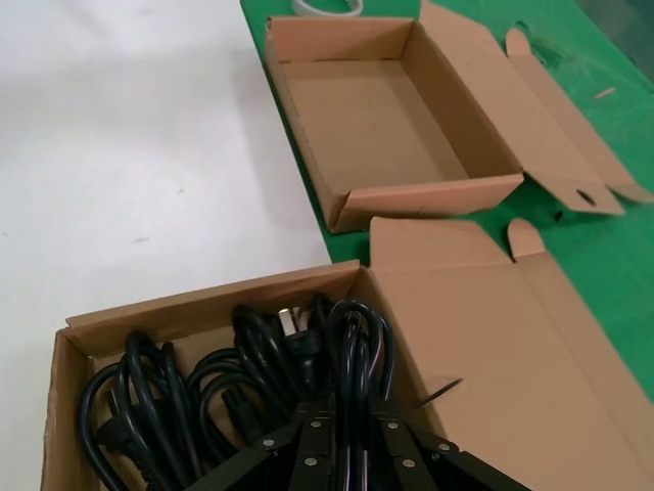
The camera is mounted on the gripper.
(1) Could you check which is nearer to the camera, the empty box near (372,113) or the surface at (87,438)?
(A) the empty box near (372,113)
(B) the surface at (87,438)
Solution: B
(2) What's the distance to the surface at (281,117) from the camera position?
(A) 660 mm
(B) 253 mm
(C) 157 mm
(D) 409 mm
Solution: D
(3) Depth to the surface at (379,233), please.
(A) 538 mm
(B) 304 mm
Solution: B
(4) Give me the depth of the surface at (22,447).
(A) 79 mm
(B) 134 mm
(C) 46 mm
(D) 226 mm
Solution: D
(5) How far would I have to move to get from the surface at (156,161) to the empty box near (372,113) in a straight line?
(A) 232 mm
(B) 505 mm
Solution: A
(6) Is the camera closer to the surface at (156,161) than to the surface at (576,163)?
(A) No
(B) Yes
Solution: B
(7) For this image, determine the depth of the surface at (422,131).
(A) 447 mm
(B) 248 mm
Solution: A
